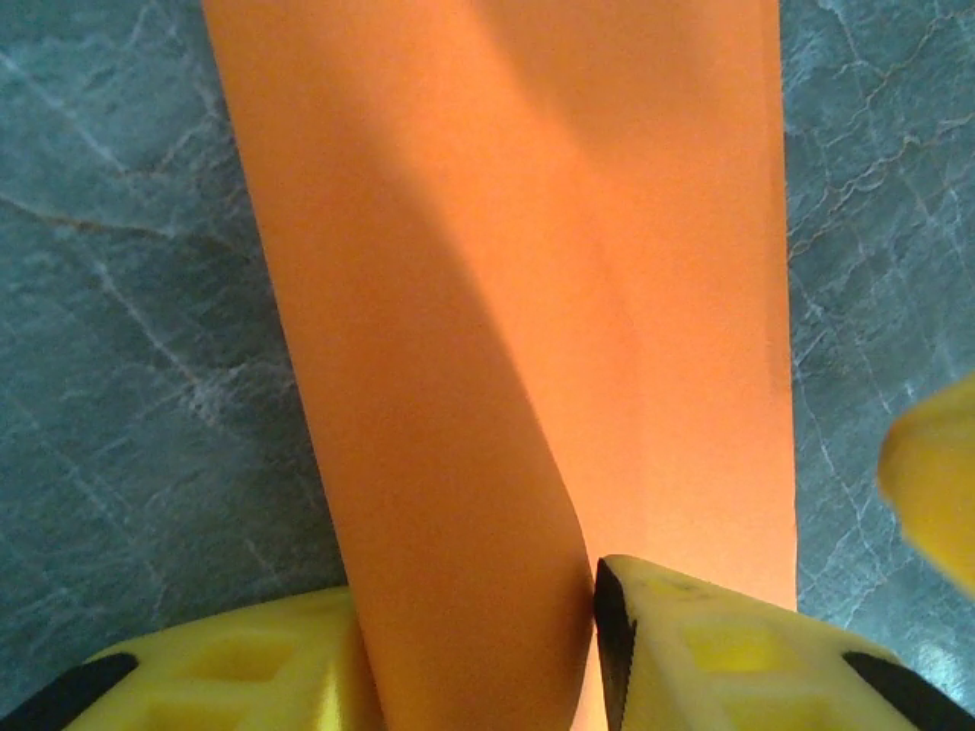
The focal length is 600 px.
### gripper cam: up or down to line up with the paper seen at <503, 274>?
up

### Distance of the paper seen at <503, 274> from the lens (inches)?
3.2 inches

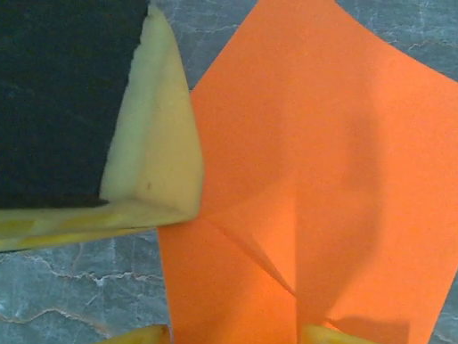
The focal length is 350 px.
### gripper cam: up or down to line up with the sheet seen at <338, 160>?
up

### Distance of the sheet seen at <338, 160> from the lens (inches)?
4.9 inches

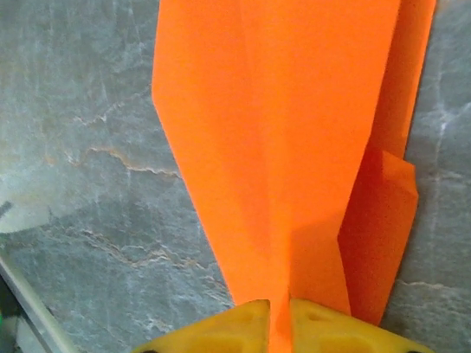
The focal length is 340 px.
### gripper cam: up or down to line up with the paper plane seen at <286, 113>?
up

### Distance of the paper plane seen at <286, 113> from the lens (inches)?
3.6 inches

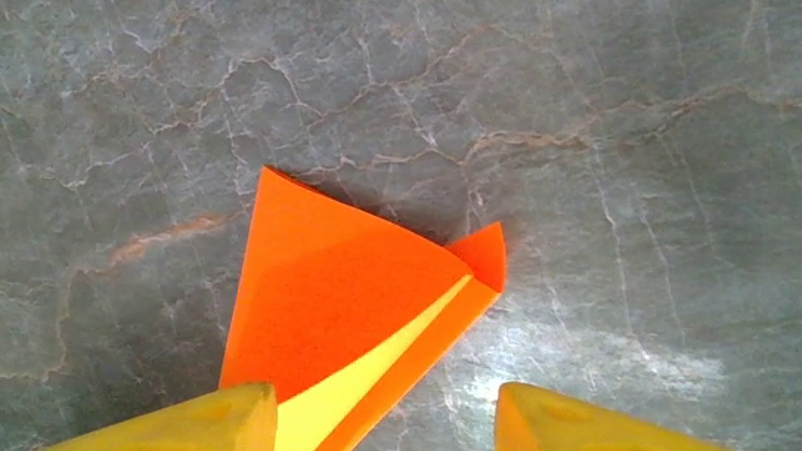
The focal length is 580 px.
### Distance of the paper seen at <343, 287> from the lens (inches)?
6.2 inches

